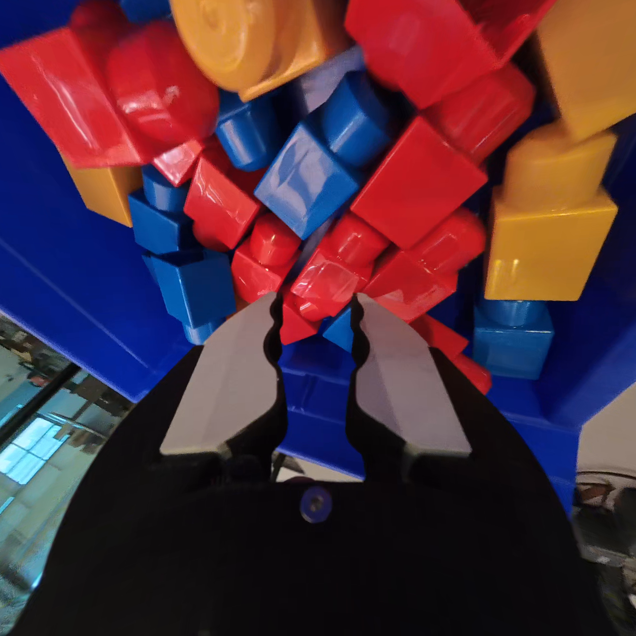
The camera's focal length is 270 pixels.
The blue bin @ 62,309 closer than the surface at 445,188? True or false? false
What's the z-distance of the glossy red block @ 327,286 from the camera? 6 in
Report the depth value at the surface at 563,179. 3 in
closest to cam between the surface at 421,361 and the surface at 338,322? the surface at 421,361
